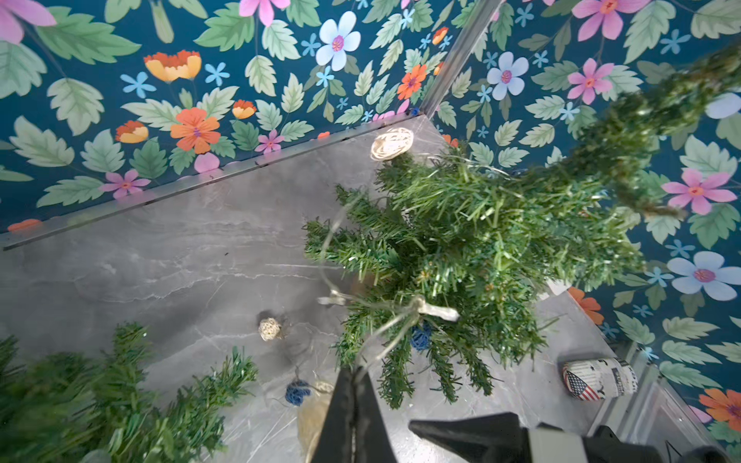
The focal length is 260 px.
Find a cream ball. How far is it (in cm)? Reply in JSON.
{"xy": [393, 143], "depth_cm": 21.0}
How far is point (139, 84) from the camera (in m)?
0.328
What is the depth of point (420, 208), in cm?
19.8
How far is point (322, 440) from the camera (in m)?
0.063
